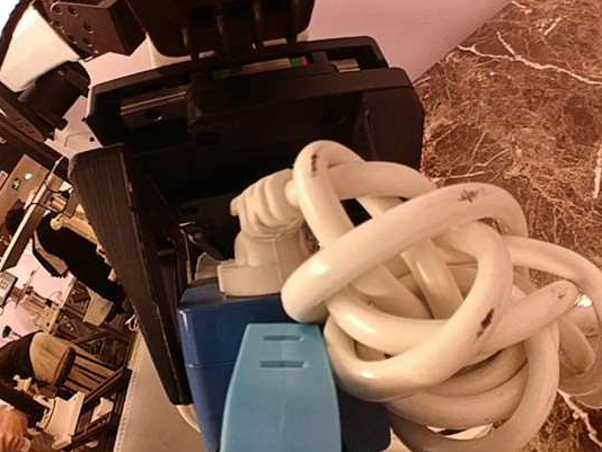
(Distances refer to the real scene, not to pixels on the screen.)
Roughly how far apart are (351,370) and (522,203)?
0.942 feet

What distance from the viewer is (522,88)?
36.2 centimetres

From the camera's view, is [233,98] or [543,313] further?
[233,98]

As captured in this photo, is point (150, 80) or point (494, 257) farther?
point (150, 80)

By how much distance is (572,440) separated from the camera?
166 millimetres

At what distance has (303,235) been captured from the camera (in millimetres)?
105

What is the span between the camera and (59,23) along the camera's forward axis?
0.559ft

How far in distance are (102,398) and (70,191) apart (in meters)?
0.522

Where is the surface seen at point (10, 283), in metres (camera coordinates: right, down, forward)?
(-2.599, 0.493, 2.756)

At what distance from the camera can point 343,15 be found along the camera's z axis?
1.709 feet

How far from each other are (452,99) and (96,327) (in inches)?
141.49

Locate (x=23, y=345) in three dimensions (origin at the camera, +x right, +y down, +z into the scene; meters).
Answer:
(-1.947, 0.828, 2.131)

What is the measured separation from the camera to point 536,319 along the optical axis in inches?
2.68

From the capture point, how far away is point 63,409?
0.792m

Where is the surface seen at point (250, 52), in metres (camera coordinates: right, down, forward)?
(-0.015, -0.055, 0.113)

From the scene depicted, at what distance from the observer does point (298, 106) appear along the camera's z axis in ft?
0.366

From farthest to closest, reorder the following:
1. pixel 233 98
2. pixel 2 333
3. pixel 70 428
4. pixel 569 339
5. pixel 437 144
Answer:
1. pixel 2 333
2. pixel 70 428
3. pixel 437 144
4. pixel 233 98
5. pixel 569 339

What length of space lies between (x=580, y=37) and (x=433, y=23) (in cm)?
23.8

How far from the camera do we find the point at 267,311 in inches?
3.92

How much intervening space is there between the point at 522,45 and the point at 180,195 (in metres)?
0.465

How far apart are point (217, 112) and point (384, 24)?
0.521 metres

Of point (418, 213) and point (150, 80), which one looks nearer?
point (418, 213)

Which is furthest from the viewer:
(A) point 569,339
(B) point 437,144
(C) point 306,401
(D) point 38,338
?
(D) point 38,338
